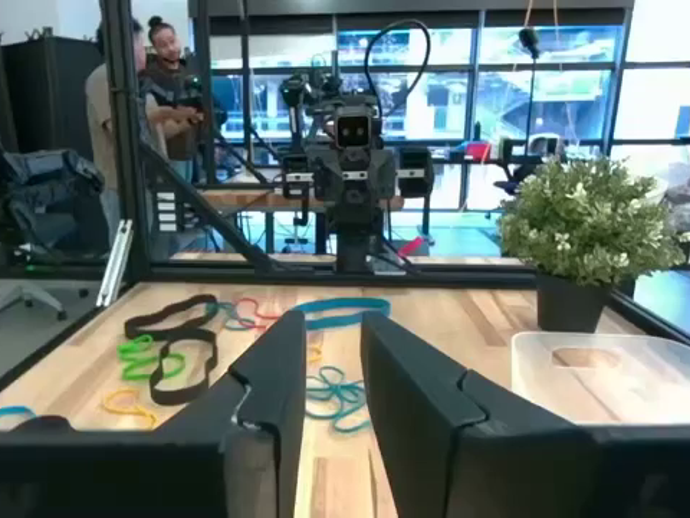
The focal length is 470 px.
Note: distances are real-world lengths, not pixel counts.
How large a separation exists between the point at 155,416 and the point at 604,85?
4.71m

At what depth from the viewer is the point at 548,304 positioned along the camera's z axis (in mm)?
608

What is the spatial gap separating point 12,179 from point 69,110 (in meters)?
2.67

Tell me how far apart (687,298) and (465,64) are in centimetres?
264.7

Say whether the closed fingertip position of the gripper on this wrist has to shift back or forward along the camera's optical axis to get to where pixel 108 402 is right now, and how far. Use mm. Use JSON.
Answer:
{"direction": "forward", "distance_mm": 317}

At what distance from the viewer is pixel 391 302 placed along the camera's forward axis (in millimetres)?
707

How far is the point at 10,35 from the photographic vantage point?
329.8 cm

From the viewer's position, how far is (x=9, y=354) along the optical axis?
2.17m

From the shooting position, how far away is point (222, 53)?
383.5 cm

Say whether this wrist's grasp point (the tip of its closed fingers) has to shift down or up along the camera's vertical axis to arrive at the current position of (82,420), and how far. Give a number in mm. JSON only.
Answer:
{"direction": "down", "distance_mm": 127}

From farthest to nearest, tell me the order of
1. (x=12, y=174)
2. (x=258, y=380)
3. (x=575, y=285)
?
(x=12, y=174) → (x=575, y=285) → (x=258, y=380)

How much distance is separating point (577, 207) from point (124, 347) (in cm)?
53.1

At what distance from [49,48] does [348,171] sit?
10.115 ft

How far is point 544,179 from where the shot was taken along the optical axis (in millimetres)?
576

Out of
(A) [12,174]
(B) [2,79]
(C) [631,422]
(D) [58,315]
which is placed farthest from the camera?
(B) [2,79]

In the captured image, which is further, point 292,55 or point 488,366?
point 292,55

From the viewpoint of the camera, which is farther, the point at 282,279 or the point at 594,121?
the point at 594,121

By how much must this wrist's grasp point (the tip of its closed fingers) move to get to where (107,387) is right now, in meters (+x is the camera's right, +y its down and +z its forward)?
(-0.239, 0.112, 0.339)

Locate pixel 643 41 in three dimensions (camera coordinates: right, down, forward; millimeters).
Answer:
(2430, -1788, 4065)

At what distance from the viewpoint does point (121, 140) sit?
26.93 inches

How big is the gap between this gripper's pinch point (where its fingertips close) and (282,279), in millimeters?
666

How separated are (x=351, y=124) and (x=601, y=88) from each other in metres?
4.36

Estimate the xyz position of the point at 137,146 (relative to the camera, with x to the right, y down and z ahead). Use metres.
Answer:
(-0.320, -0.174, 0.690)

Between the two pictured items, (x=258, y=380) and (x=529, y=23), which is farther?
(x=529, y=23)

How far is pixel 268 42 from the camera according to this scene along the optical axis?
400.2 centimetres

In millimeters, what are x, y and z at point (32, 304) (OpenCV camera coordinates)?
(-2010, 292, 2808)

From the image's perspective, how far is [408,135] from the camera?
4267 millimetres
